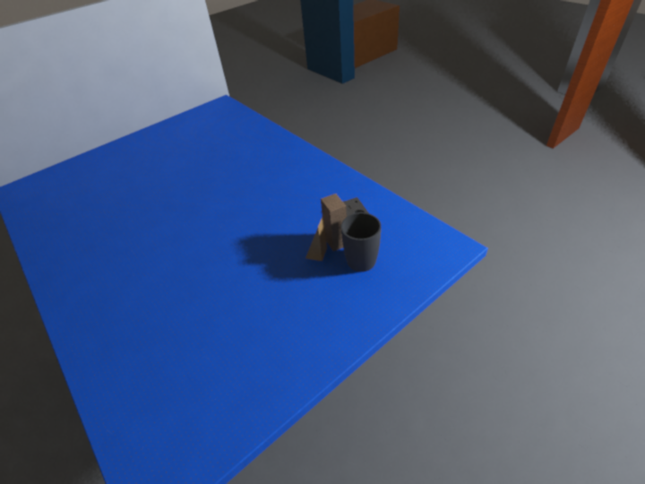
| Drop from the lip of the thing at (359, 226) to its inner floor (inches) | 4 |
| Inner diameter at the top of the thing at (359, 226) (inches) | 3 |
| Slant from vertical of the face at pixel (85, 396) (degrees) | 90 |
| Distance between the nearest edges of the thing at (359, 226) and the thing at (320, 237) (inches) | 2 |
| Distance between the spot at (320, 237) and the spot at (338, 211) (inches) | 3 |
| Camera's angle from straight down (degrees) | 45 |
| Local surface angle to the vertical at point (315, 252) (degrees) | 0 |
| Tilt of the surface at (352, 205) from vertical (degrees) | 89 |
